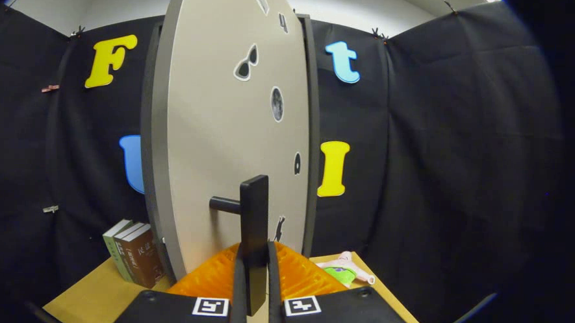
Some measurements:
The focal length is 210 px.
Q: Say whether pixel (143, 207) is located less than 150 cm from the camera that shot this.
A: yes
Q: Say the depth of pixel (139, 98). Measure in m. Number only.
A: 0.599
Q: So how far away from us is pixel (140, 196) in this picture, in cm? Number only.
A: 66.0
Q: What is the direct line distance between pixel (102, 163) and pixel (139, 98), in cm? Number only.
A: 33.6
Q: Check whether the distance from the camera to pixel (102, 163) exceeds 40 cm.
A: yes
